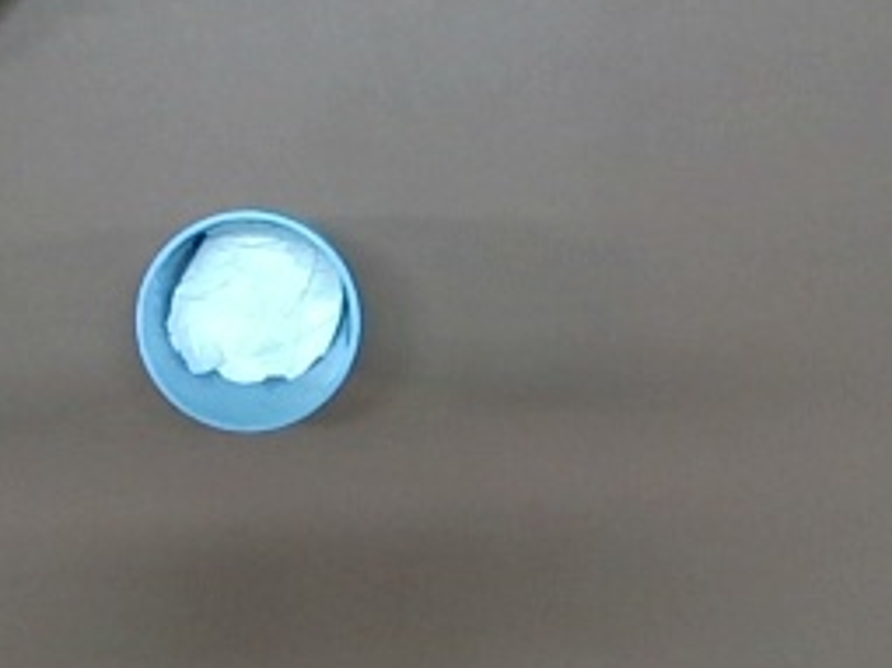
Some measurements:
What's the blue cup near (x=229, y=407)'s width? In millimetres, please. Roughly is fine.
90
